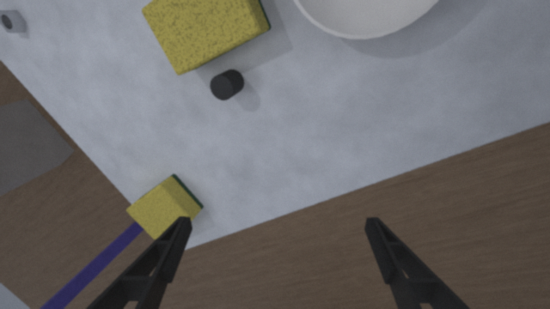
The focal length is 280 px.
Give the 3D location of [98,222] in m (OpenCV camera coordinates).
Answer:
(-1.213, 0.469, 1.895)

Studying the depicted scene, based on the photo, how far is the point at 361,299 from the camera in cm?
144.3

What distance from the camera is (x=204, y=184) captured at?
39.7 cm

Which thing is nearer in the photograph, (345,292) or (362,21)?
(362,21)

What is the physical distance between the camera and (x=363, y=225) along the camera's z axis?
3.981 feet

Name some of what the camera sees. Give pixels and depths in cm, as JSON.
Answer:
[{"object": "nut", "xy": [13, 21], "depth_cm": 34.7}, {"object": "cap", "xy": [227, 84], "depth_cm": 27.9}, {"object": "sponge", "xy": [204, 28], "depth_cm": 25.5}]

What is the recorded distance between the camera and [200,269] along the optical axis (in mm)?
1773

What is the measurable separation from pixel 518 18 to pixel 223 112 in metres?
0.279

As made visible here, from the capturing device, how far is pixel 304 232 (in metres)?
1.342

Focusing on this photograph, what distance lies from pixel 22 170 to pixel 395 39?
1.777 meters

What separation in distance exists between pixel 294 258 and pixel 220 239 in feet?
1.423

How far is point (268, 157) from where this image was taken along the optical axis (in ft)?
1.117

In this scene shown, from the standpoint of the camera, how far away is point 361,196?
3.771 feet

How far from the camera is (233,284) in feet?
5.712

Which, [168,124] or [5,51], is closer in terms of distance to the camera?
[168,124]

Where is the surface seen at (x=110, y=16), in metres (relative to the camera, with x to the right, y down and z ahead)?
(-0.189, -0.158, 0.317)

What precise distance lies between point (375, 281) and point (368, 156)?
127.9cm

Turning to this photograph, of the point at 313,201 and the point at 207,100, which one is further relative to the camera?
the point at 313,201
